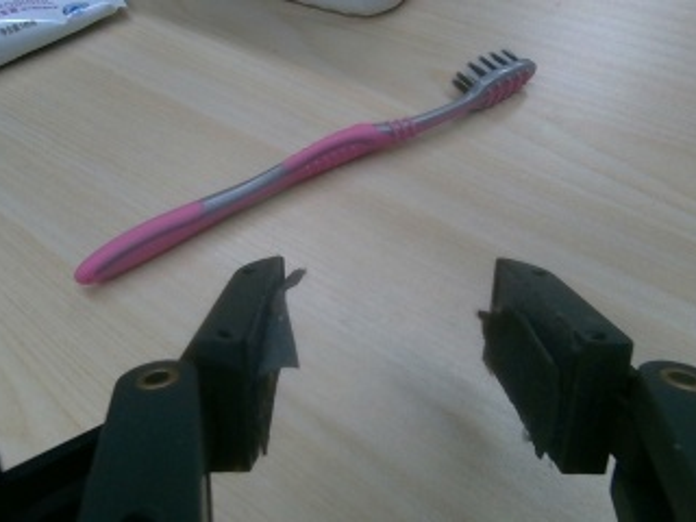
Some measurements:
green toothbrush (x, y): not in view
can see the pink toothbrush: yes
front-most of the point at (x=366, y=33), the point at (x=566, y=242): point at (x=566, y=242)
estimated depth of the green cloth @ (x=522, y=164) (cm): not visible
